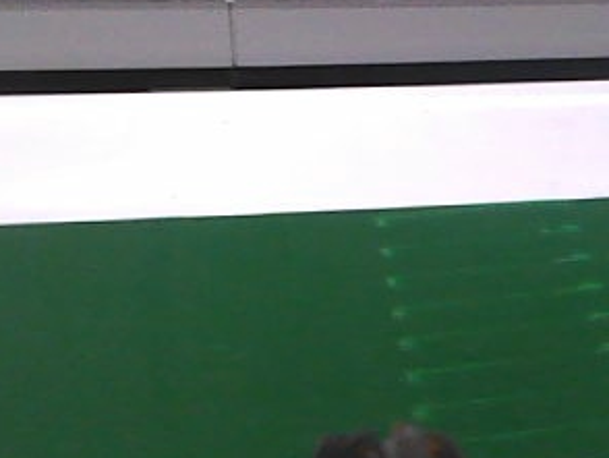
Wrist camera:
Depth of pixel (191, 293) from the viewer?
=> 14.6 inches.
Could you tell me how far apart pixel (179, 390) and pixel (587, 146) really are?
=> 11.4 inches.
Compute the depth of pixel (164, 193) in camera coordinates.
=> 19.9 inches.
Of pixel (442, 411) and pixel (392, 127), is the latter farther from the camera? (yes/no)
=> Yes.
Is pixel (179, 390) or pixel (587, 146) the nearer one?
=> Pixel (179, 390).
